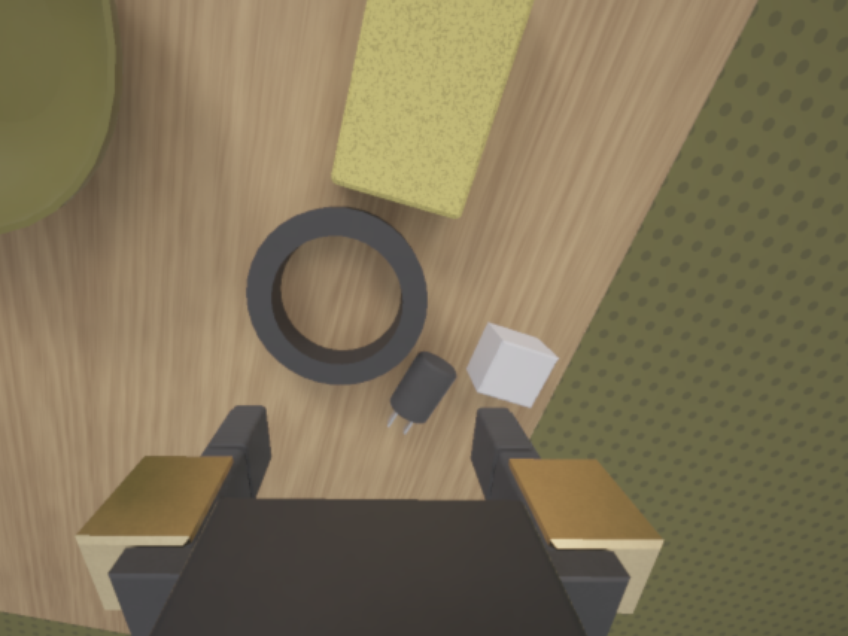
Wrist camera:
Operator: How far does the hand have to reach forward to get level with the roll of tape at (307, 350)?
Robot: 0.126 m.
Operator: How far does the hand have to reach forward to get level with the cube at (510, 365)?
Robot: 0.105 m.
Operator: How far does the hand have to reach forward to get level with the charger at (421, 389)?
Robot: 0.115 m.
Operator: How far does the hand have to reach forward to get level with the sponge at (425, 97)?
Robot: 0.114 m.
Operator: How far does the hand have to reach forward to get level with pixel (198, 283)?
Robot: 0.144 m.
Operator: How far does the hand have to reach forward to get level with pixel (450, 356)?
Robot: 0.141 m.
